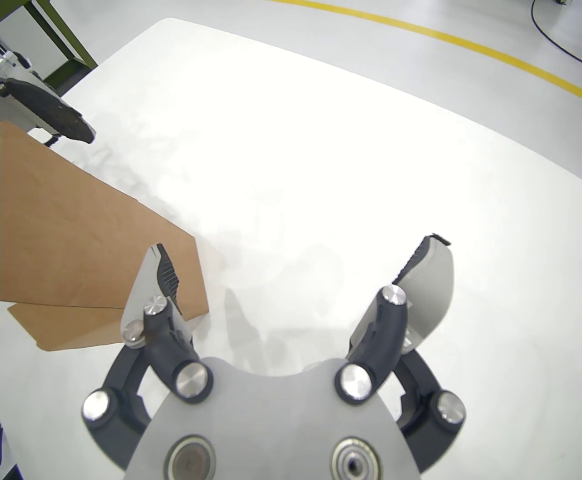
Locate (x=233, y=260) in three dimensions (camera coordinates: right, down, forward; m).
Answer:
(-0.046, 0.027, 0.220)

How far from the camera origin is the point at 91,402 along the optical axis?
6.2cm

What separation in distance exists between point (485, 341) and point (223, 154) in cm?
31.8

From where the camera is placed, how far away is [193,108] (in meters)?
0.312

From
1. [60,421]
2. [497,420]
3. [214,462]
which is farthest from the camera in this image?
[60,421]

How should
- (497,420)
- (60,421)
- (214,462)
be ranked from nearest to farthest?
(214,462) < (497,420) < (60,421)

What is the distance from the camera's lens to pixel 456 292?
173 mm

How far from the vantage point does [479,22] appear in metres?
1.204

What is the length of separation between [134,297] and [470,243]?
9.81 inches

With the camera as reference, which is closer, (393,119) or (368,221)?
(368,221)

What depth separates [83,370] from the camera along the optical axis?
0.692 ft

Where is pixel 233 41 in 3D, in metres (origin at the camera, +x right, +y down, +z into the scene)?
(-0.077, -0.328, 0.354)

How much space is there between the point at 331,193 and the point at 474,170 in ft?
0.483

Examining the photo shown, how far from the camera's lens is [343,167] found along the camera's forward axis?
0.769 feet

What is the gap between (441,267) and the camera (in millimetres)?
77

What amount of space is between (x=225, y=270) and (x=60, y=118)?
0.189m

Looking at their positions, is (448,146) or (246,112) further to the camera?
(246,112)

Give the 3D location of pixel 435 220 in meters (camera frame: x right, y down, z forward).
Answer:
(0.146, -0.013, 0.197)

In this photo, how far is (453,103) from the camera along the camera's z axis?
0.992m

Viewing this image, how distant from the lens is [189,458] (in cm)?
4.4

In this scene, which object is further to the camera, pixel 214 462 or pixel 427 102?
pixel 427 102

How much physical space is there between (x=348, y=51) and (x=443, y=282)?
66.55 inches

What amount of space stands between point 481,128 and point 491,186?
0.074 m
